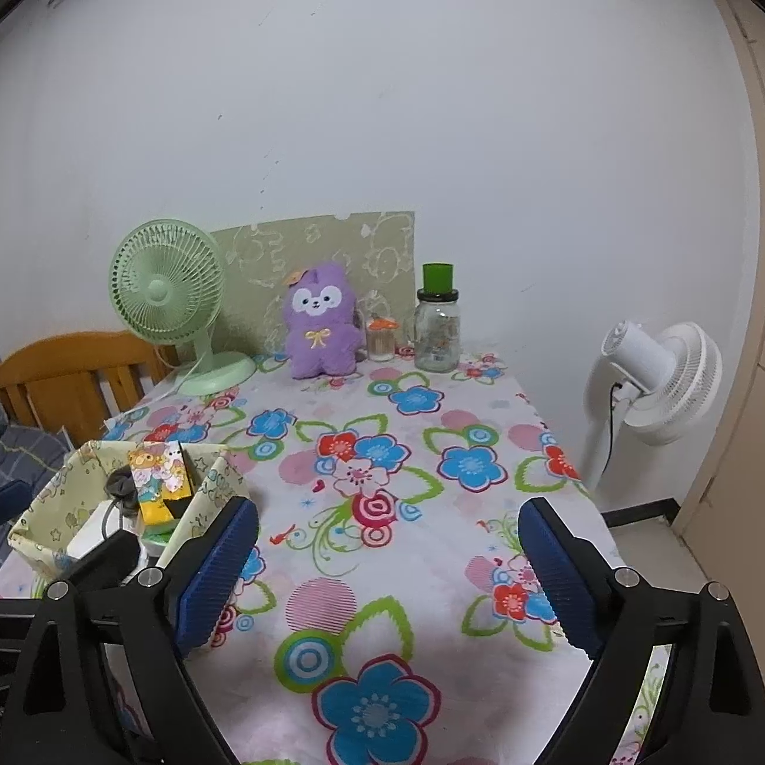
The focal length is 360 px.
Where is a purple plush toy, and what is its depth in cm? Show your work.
Position in the image: (323, 338)
Opposite edges: (285, 322), (353, 317)
Size in pixels = sqrt((353 - 285)**2 + (322 - 317)**2) = 68 px
True size ~ 12.8 cm
Distance = focal length * true size / size in pixels = 360 * 12.8 / 68 = 67.8 cm
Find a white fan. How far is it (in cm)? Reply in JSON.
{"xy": [672, 373], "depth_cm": 57.9}
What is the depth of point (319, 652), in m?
0.224
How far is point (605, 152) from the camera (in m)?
0.555
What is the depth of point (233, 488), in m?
0.293
